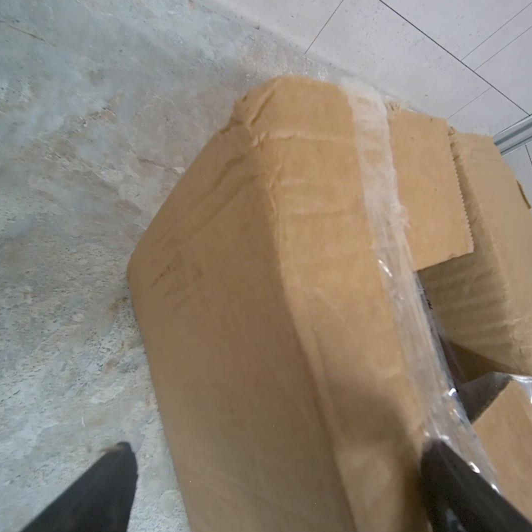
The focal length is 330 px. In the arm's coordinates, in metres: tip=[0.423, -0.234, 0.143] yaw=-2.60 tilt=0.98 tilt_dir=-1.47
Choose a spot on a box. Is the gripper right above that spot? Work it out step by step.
Box: pixel (294, 414)
Going straight down, the gripper lands at: (274, 460)
Gap right in the picture ≈ 0.000 m
Gap up in the picture ≈ 0.012 m
Picture right, in the arm's axes = (cos(yaw), sin(yaw)) = (cos(-2.60), sin(-2.60)) = (-0.857, -0.516)
Picture up, in the arm's axes = (-sin(yaw), cos(yaw)) = (0.516, -0.857)
Move = gap right × picture right + gap up × picture up = 0.000 × (-0.857, -0.516) + 0.012 × (0.516, -0.857) = (0.006, -0.010) m
Target = tip + move = (0.423, -0.234) + (0.006, -0.010) = (0.429, -0.244) m
Length of the move = √(0.006² + (-0.010)²) = 0.012 m
Lined up (within 0.02 m)? 0.012 < 0.02, so yes
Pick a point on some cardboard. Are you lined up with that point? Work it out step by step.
Cardboard: pixel (494, 295)
Going straight down, the gripper lands at: (274, 460)
Gap right in the picture ≈ 0.115 m
Gap up in the picture ≈ 0.060 m
Picture right, in the arm's axes = (cos(yaw), sin(yaw)) = (cos(-2.60), sin(-2.60)) = (-0.857, -0.516)
Picture up, in the arm's axes = (-sin(yaw), cos(yaw)) = (0.516, -0.857)
Move = gap right × picture right + gap up × picture up = 0.115 × (-0.857, -0.516) + 0.060 × (0.516, -0.857) = (-0.068, -0.111) m
Target = tip + move = (0.423, -0.234) + (-0.068, -0.111) = (0.355, -0.345) m
Length of the move = √((-0.068)² + (-0.111)²) = 0.130 m
Lined up (within 0.02 m)? 0.130 ≥ 0.02, so no
